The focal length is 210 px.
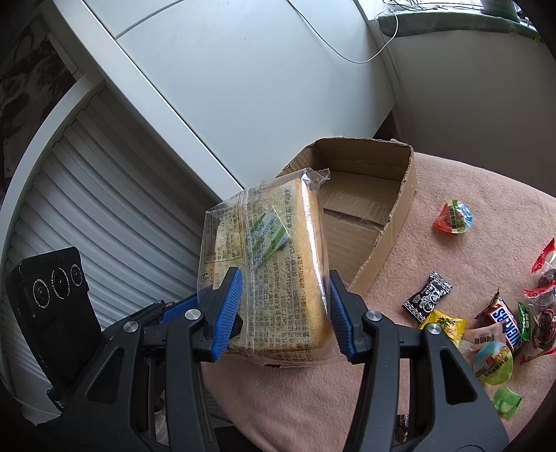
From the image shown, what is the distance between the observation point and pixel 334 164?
33.1 cm

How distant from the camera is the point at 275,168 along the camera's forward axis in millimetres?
385

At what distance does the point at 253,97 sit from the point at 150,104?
16.7cm

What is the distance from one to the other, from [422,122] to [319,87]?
465 millimetres

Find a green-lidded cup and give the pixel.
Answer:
(493, 362)

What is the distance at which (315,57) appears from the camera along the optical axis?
352mm

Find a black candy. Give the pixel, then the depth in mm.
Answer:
[427,296], 155 mm

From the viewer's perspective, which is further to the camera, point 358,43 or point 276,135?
point 358,43

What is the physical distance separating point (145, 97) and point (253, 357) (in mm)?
307

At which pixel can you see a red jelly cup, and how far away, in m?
[454, 217], 0.173 m

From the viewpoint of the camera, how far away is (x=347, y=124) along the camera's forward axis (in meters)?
0.473

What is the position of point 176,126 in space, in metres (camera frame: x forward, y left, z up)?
(0.251, 0.140, 0.129)

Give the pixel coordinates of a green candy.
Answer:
[507, 402]

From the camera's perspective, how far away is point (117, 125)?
0.287 metres

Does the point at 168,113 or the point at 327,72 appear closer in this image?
the point at 168,113

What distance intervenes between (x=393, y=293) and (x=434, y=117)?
2.198 feet

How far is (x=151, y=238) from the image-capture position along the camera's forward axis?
40.6 centimetres

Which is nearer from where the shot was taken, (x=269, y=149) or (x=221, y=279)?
(x=221, y=279)

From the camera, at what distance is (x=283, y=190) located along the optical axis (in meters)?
0.132

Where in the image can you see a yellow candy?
(443, 323)

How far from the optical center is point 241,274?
4.76 inches

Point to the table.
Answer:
(469, 209)

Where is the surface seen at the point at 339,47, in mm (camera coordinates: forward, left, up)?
(378, -147, 418)
